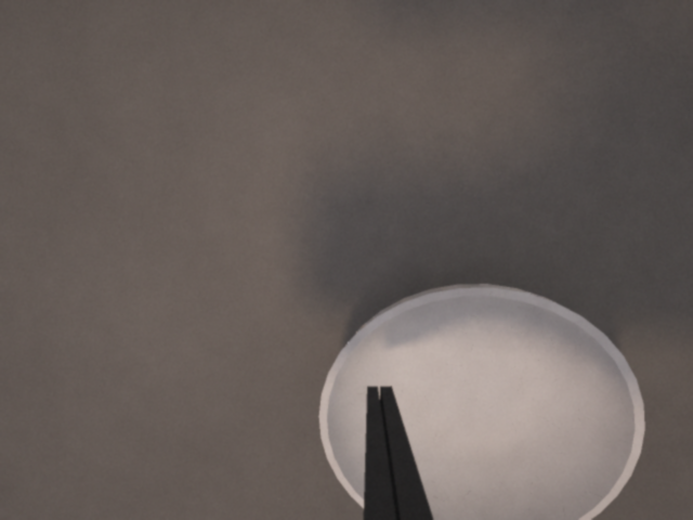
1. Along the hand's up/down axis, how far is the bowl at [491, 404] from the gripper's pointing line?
down 2.6 centimeters
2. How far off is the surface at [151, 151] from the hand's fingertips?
13.6 centimeters
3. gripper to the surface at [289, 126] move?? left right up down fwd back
left 3.4 centimeters, up 9.1 centimeters, forward 4.8 centimeters
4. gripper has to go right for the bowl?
yes
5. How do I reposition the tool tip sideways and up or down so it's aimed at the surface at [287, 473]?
left 4.2 centimeters, down 8.1 centimeters
